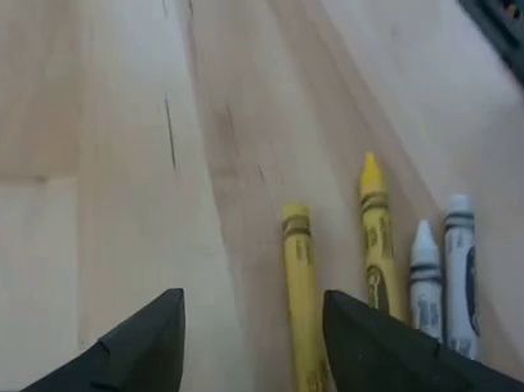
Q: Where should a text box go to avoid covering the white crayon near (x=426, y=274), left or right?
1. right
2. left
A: 2. left
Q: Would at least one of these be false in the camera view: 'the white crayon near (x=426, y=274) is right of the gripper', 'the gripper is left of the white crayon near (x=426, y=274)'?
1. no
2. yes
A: 1. no
